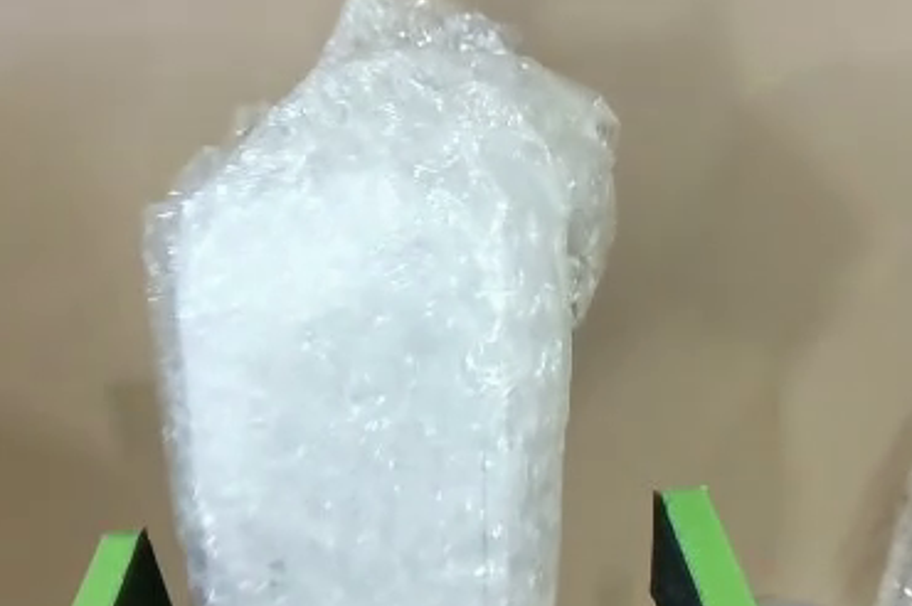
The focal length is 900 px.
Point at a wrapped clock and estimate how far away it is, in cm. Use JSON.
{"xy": [380, 341], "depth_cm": 11.4}
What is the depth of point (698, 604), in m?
0.107
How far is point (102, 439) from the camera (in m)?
0.209
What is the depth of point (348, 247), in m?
0.112
